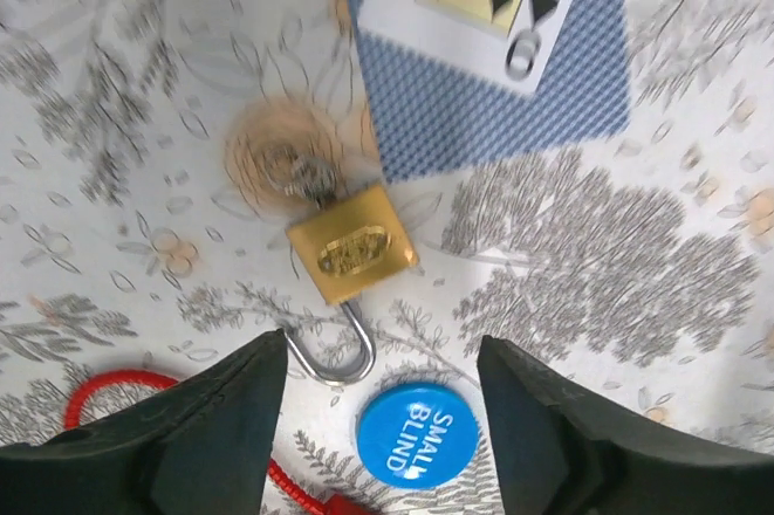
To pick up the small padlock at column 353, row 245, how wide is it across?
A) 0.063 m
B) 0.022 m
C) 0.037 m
C) 0.037 m

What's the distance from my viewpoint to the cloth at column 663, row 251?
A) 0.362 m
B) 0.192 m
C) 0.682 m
B) 0.192 m

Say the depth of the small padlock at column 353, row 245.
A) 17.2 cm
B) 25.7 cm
A) 17.2 cm

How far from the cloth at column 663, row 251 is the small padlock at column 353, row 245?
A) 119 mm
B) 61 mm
A) 119 mm

